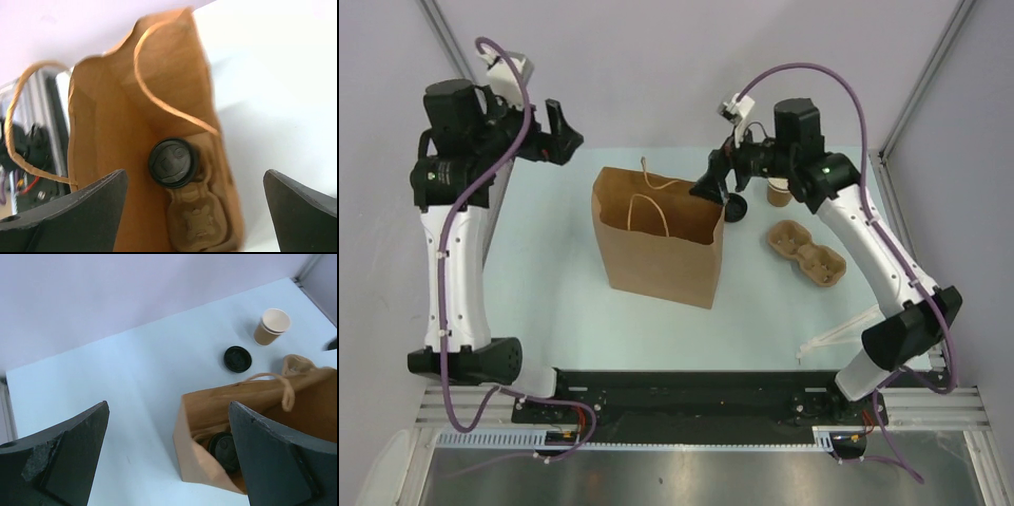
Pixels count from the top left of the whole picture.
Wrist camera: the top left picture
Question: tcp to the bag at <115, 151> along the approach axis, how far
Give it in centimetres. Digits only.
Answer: 10.9

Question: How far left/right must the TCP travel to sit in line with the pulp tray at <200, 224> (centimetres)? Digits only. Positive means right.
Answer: +1.3

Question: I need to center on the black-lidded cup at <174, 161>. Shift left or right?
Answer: left

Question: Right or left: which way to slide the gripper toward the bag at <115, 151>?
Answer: left

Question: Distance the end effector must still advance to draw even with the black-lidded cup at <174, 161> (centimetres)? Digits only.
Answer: 15.0

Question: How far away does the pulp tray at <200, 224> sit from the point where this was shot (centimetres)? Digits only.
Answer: 44.4

